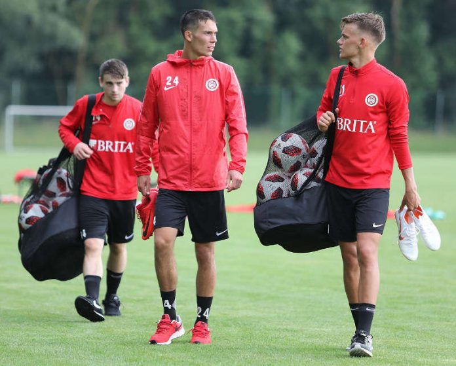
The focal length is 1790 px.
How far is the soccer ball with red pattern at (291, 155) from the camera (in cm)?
1209.4
